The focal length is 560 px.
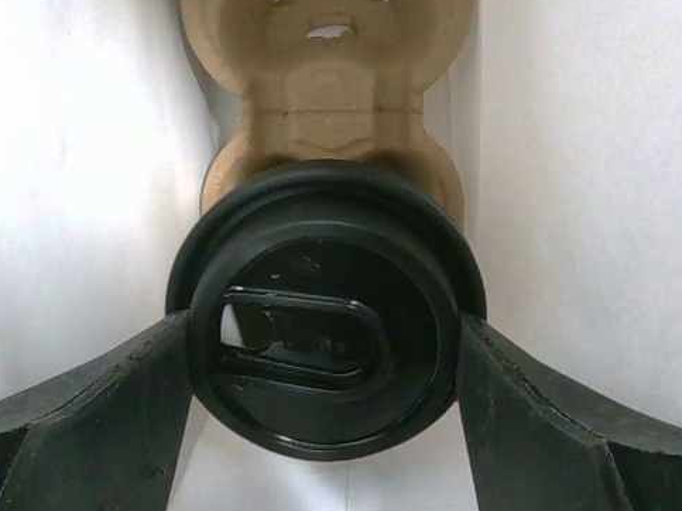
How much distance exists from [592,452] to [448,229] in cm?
8.2

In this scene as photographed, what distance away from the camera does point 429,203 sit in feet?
0.459

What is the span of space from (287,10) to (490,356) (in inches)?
4.79

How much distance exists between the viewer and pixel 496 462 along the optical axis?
10.8cm

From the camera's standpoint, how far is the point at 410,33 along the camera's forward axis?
0.165 m

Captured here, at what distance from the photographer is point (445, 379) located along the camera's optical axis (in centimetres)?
14.4

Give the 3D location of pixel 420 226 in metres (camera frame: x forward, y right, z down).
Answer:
(0.142, 0.020, -0.007)

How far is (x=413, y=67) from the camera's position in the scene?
0.532 feet

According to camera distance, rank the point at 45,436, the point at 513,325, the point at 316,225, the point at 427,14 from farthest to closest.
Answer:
the point at 513,325 → the point at 427,14 → the point at 316,225 → the point at 45,436

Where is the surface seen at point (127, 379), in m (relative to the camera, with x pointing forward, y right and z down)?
(0.103, -0.040, 0.023)

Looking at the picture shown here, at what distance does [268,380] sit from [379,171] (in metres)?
0.061

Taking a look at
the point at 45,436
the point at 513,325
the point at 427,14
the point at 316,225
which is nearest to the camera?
the point at 45,436

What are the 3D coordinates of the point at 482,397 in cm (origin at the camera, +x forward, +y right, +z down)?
(11.9, 3.0, 3.1)

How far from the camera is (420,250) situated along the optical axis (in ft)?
0.446

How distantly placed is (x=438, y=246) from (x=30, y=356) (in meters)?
0.170

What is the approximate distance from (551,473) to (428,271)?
0.060 meters

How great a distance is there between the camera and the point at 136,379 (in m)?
0.107

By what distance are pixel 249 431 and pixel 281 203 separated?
0.204 ft

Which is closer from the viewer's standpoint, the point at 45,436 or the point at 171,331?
the point at 45,436

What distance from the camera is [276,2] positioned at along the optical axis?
17.2 centimetres

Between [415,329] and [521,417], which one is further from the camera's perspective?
[415,329]

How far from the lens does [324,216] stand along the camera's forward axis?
0.131 metres

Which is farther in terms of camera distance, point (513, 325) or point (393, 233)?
point (513, 325)
